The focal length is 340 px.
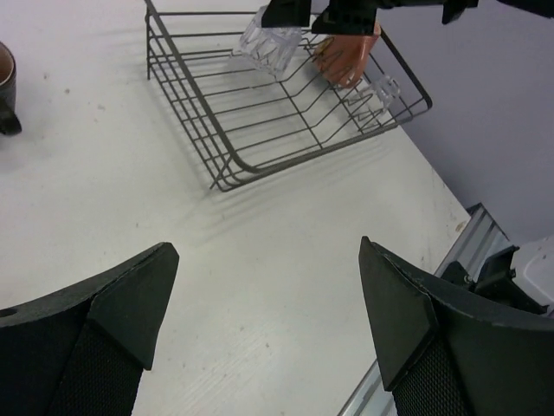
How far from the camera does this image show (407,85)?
2.313 ft

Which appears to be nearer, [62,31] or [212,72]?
[62,31]

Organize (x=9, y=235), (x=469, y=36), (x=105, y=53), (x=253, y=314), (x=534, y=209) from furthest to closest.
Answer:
(x=534, y=209) → (x=469, y=36) → (x=105, y=53) → (x=253, y=314) → (x=9, y=235)

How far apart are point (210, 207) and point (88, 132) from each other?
161 millimetres

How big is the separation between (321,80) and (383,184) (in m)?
0.22

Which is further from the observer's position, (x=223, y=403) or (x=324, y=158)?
(x=324, y=158)

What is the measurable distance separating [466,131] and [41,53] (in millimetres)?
712

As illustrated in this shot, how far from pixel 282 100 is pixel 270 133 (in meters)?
0.08

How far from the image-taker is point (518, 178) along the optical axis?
65.2 cm

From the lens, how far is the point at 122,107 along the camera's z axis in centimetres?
41.2

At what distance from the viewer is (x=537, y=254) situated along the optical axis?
38.5 cm

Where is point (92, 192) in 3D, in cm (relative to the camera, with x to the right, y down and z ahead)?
(-20.3, -1.9, 35.7)

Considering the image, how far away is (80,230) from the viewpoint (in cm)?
33.7

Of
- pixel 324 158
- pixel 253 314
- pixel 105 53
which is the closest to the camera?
pixel 253 314

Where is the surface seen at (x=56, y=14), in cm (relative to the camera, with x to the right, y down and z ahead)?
(-28.4, -24.6, 42.0)

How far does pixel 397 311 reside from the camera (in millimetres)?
104

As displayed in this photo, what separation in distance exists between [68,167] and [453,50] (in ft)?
2.17

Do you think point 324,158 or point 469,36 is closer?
point 324,158

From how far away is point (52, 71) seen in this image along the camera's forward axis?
0.39m

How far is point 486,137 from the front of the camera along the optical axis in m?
0.66

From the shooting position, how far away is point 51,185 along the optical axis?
340mm

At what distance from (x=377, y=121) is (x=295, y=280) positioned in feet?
1.21

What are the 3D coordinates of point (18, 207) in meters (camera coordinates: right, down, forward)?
(-0.253, -0.003, 0.319)
